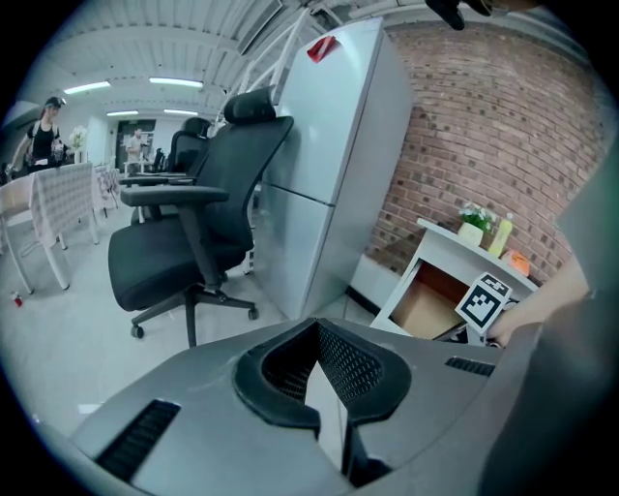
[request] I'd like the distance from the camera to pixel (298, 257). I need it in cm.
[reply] 62.3
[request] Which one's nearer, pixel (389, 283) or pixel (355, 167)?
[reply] pixel (355, 167)
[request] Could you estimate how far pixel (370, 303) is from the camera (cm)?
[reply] 101.7
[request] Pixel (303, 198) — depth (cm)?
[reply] 54.3
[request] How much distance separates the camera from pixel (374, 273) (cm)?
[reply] 98.9
